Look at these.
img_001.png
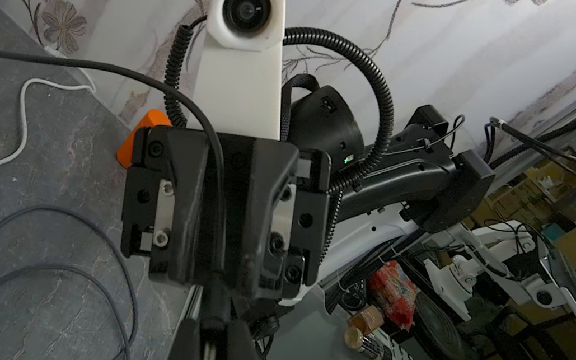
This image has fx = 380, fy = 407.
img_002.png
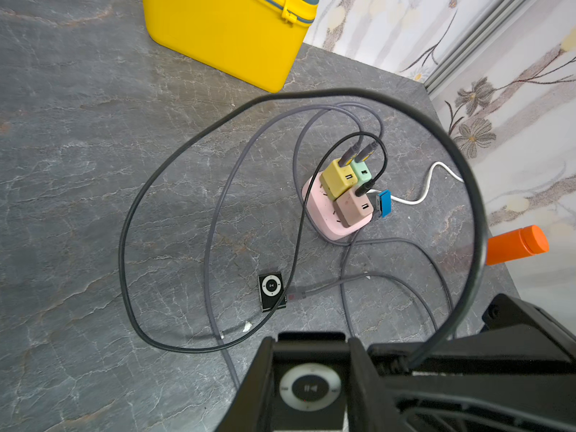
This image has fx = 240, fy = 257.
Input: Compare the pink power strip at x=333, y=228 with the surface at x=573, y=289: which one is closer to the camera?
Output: the pink power strip at x=333, y=228
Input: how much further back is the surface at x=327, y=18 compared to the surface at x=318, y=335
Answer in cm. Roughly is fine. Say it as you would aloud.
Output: forty-three centimetres
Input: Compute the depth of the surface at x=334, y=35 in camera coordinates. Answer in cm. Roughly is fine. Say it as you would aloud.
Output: fifty-five centimetres
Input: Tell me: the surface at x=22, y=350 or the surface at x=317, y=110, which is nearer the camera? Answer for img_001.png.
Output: the surface at x=317, y=110
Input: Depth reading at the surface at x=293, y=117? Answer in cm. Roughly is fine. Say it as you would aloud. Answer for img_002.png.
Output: forty-two centimetres
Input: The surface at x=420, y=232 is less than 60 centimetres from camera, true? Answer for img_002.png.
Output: yes
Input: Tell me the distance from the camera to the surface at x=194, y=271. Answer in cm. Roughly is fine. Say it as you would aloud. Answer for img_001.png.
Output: fifteen centimetres
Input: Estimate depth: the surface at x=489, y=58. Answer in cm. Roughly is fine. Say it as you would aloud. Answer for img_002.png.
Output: sixty centimetres
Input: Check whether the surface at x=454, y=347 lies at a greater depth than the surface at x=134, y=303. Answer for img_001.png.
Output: yes
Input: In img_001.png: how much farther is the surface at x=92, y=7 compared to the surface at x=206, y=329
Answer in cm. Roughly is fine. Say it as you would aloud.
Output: sixty centimetres
